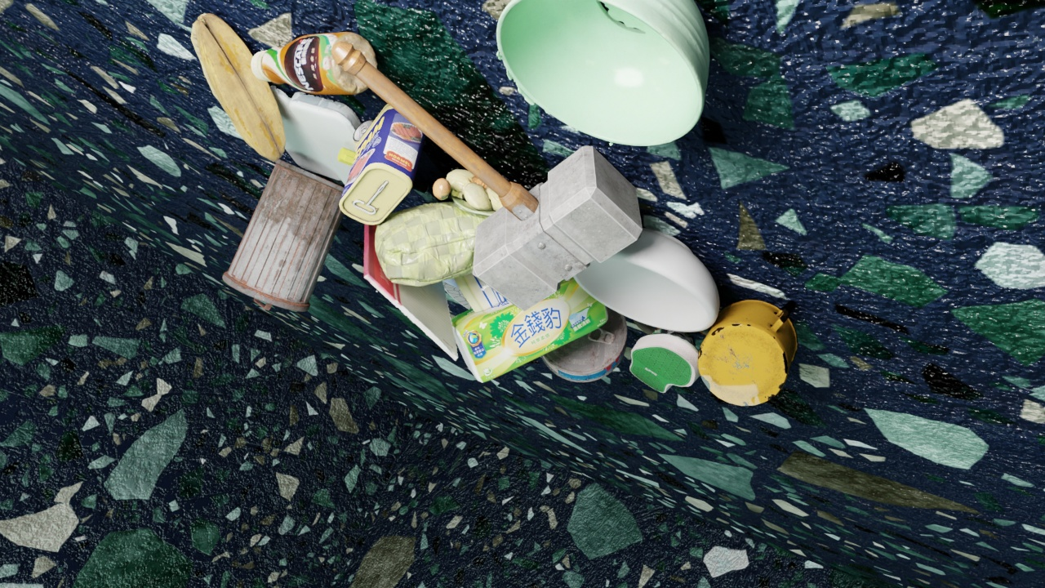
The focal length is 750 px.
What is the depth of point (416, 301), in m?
0.923
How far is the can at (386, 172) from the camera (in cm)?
84.2
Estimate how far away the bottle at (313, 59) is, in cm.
78.2
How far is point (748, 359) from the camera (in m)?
0.797
